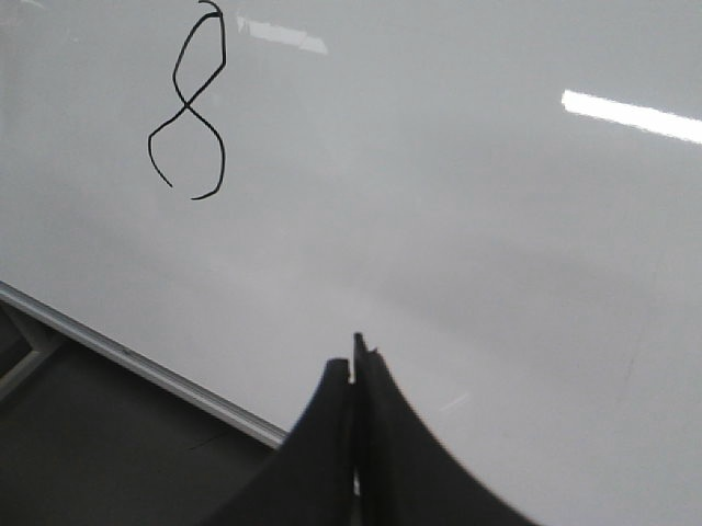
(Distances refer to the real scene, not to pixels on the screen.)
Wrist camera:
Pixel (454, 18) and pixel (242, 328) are 27 cm apart.
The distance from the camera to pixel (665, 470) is 31 cm.
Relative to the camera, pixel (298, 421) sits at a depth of 9 cm.
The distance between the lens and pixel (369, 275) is 37 cm.
